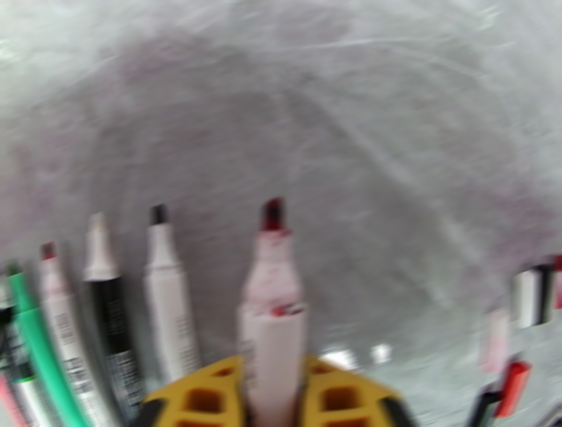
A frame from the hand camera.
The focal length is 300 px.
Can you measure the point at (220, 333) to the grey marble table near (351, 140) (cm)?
9.8 centimetres
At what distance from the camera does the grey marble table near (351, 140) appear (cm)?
11.9 centimetres
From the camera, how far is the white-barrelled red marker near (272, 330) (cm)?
6.0 centimetres
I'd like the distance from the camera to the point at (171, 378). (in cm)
10.1 centimetres
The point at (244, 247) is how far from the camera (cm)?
11.6 centimetres
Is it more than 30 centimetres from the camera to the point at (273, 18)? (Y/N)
N
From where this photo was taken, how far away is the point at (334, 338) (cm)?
11.8 centimetres
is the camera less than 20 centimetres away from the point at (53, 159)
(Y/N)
Y
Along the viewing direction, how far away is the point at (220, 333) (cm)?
11.5 centimetres
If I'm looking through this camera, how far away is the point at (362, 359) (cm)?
11.8 centimetres
